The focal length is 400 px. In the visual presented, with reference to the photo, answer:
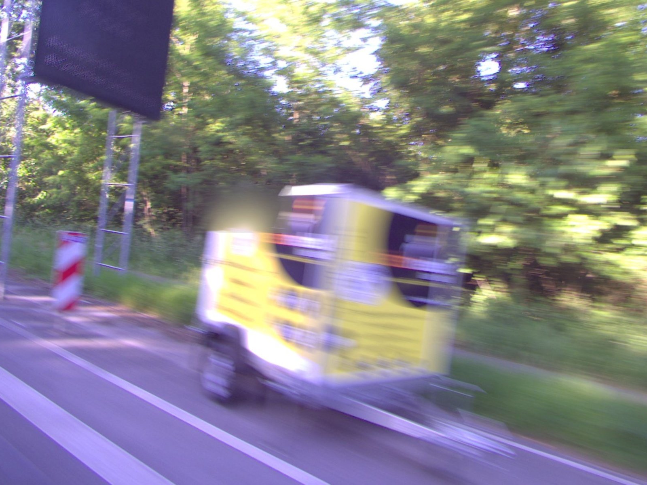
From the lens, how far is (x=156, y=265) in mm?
14122

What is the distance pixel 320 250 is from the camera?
3009 millimetres

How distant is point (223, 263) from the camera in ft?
14.5

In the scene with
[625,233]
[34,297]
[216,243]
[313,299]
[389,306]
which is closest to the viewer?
[313,299]

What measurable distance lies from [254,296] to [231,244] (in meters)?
0.83

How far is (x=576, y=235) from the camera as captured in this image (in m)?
7.71

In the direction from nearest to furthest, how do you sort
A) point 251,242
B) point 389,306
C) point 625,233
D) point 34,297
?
1. point 389,306
2. point 251,242
3. point 34,297
4. point 625,233

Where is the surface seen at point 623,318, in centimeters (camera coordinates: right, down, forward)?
(610, 148, 771)

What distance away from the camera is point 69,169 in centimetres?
2056

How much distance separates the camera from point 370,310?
313 centimetres

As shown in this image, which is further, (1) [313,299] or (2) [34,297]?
(2) [34,297]

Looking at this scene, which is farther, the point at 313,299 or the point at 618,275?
the point at 618,275

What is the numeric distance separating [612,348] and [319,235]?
24.3 ft

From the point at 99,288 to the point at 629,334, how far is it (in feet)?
34.8

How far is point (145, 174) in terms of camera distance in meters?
17.1

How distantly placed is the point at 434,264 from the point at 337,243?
1127mm

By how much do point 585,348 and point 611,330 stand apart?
1.18 m

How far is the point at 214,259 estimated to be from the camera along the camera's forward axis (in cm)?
463

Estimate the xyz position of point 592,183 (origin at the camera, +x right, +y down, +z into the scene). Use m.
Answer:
(5.54, -1.18, 7.92)

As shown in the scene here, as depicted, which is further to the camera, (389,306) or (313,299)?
(389,306)

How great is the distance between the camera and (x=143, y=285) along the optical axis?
773cm

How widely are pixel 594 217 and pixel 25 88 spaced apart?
11343 millimetres

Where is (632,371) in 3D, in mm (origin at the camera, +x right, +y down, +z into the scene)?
(5226, 2101, 6376)
